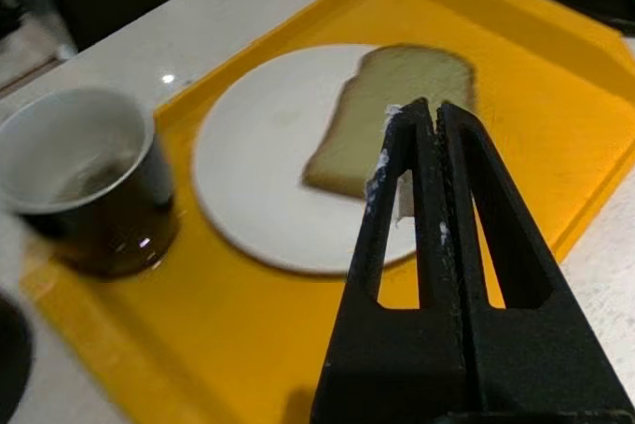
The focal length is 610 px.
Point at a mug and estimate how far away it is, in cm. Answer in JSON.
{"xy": [75, 161], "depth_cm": 38.4}
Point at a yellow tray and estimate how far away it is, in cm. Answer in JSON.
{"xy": [196, 335], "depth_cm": 36.4}
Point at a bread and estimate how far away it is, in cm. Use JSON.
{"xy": [407, 72], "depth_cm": 46.2}
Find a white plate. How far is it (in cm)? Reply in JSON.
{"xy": [291, 223], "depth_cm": 40.5}
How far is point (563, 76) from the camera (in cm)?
50.5
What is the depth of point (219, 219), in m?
0.401
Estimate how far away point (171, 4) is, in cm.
57.1
